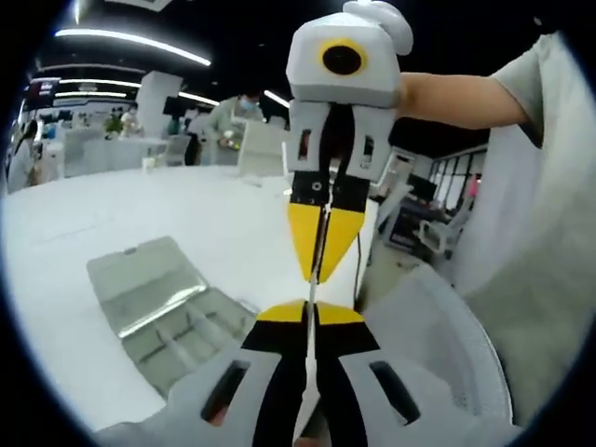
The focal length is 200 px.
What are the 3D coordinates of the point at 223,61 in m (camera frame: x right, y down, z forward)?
(-1.890, -3.499, 3.148)

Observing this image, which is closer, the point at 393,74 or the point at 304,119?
the point at 393,74

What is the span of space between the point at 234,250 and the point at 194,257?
0.331ft

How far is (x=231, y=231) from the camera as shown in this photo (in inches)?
19.92

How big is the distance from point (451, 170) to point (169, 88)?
7.18 m

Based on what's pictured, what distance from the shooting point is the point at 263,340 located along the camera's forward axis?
0.07 meters

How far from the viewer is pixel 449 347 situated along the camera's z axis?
0.429 feet

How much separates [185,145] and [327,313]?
3.17m

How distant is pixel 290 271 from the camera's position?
16.41 inches

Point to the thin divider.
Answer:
[312, 315]

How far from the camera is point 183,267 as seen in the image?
253 mm

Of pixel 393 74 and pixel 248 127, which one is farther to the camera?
pixel 248 127

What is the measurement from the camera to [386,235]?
2984mm

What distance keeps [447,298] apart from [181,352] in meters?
0.33

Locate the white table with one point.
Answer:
(112,214)

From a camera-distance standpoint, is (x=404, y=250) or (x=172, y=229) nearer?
(x=172, y=229)

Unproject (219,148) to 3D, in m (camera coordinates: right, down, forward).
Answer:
(-0.693, -0.541, 1.398)

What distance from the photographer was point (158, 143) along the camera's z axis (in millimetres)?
2062

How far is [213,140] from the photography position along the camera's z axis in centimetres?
135.6
